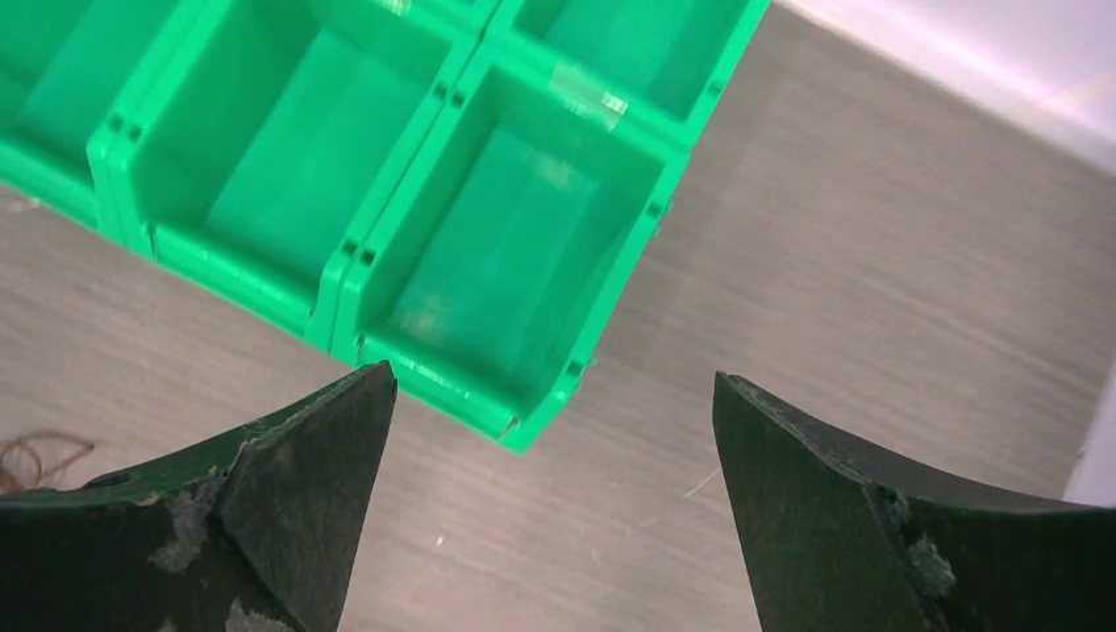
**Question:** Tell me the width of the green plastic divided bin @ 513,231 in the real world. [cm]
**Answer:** 11.9

